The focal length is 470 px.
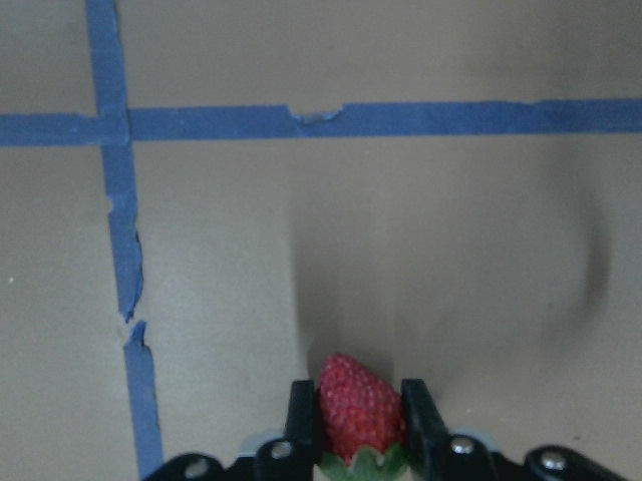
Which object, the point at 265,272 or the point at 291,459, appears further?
the point at 265,272

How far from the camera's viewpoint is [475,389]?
0.161 meters

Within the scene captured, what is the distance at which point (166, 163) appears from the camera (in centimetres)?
14.7

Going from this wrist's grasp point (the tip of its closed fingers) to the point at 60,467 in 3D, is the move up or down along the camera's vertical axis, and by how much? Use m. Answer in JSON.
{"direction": "down", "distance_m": 0.026}

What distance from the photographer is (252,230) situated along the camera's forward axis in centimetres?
15.1

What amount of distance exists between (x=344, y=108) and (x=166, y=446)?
134 mm

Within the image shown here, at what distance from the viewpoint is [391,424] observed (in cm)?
13.5

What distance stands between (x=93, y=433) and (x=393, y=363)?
0.364 ft

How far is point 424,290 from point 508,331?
32 millimetres

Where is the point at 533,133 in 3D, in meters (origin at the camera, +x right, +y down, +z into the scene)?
(0.064, -0.033, 0.142)

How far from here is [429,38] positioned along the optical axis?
13.7cm

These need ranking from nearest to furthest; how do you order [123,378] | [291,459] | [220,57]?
1. [291,459]
2. [220,57]
3. [123,378]

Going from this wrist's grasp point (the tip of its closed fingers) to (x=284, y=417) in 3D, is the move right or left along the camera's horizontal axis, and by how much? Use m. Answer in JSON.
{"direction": "left", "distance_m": 0.026}

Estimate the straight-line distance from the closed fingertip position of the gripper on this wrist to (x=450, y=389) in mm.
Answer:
33

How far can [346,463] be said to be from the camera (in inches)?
5.09

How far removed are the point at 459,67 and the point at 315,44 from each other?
0.044m

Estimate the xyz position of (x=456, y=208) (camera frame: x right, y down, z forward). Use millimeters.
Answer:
(43, -11, 148)

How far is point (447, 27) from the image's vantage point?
13.6 centimetres

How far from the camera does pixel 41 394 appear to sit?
16.5cm

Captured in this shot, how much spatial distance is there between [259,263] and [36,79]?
8.9 cm

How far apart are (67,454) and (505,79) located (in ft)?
0.648

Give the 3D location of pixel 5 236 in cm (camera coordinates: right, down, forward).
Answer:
(-10.5, -0.2, 15.3)

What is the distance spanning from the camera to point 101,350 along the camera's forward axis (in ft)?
0.528

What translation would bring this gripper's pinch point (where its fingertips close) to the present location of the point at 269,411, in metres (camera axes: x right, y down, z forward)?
(-0.031, 0.002, 0.004)

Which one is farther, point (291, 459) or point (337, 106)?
point (337, 106)

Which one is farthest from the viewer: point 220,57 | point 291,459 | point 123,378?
point 123,378
